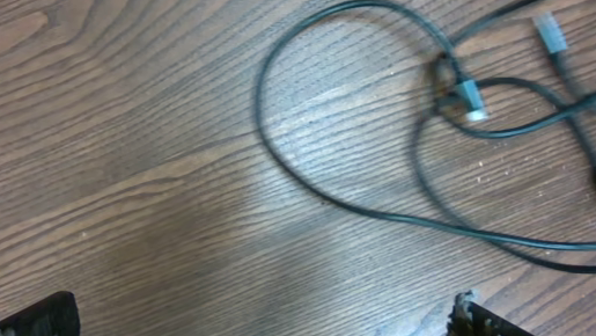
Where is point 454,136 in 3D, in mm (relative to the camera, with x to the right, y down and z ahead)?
(106, -21, 265)

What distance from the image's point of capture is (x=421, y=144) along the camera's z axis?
26.3 centimetres

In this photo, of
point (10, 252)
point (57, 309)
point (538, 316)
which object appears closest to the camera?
point (57, 309)

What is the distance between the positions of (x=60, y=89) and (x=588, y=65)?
358mm

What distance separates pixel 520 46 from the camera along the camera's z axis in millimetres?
270

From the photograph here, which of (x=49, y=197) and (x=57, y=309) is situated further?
(x=49, y=197)

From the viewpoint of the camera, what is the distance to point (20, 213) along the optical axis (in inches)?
9.18

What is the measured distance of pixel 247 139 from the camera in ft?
0.819

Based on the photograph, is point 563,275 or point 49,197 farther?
point 563,275

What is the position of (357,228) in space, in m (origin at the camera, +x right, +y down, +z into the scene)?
(0.040, 0.041, 0.258)

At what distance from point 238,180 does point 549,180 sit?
0.707ft

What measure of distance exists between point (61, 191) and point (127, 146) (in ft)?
0.174

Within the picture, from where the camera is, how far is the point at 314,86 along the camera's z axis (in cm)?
25.4

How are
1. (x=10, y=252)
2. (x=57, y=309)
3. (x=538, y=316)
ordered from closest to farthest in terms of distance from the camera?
(x=57, y=309)
(x=10, y=252)
(x=538, y=316)

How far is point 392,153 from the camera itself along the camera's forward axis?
0.261m

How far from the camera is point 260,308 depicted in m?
0.251

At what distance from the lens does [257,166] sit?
0.821 ft

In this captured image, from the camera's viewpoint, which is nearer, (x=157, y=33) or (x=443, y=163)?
(x=157, y=33)

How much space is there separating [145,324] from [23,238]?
0.325 feet

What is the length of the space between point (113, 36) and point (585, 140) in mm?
329

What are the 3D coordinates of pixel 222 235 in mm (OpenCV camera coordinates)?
(-51, 45, 248)

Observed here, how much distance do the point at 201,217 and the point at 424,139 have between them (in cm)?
15.9

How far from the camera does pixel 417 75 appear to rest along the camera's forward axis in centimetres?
26.2
